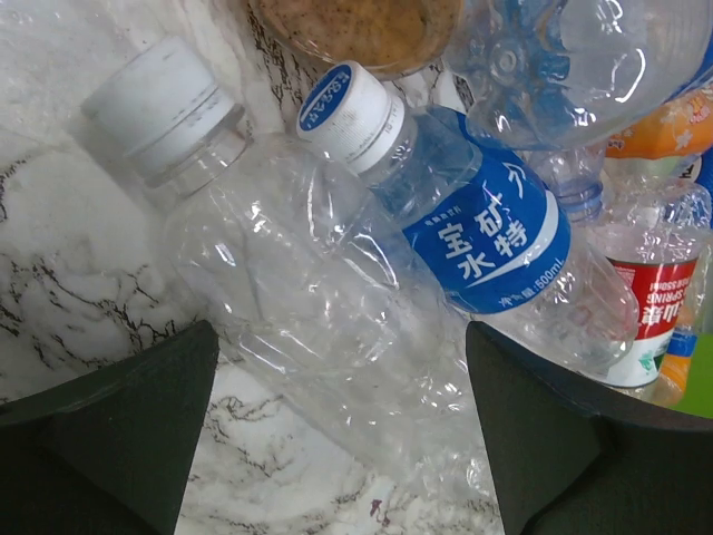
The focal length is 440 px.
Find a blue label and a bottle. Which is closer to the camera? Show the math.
Blue label: at (328, 94), depth ≈ 12.8 cm
Bottle: at (494, 236), depth ≈ 15.3 cm
Compare the depths: 12.8 < 15.3
Answer: blue label
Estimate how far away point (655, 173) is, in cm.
26.1
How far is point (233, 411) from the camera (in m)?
0.165
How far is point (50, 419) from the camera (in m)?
0.069
